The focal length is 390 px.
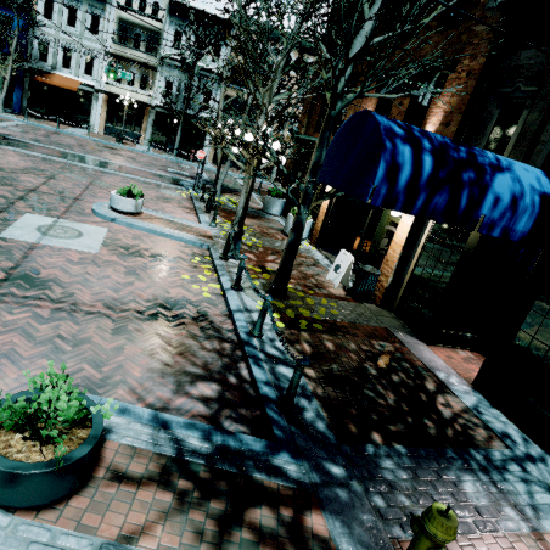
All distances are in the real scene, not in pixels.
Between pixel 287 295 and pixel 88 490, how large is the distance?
6.59 metres

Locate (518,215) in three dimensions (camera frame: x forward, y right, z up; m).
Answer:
(6.35, 3.88, 0.95)

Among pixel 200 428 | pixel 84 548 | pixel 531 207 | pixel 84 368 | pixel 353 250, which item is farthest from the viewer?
pixel 353 250

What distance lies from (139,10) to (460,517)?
36.2 m

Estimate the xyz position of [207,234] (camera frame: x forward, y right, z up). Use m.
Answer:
(12.82, -2.25, 1.37)

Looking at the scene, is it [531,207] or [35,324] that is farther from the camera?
[531,207]

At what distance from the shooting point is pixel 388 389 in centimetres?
695

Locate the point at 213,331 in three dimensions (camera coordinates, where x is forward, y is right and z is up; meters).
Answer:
(7.28, -1.16, -1.05)

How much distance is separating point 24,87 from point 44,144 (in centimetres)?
1302

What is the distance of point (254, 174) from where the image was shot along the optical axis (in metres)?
10.4

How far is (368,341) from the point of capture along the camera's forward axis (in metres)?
8.60

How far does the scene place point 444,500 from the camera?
15.9 feet

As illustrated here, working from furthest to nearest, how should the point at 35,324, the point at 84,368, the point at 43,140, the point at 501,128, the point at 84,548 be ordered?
1. the point at 43,140
2. the point at 501,128
3. the point at 35,324
4. the point at 84,368
5. the point at 84,548

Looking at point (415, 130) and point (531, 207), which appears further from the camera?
point (531, 207)

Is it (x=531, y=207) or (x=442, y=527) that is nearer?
(x=442, y=527)

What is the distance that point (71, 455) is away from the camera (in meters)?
3.26

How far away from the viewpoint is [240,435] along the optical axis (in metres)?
4.82

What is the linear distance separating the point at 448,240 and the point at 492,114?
293 cm

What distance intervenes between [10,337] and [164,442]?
2917 mm

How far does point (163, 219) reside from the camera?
12958mm

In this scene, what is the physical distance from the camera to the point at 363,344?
27.4 feet

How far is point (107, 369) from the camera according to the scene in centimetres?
543

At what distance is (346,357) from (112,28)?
108ft
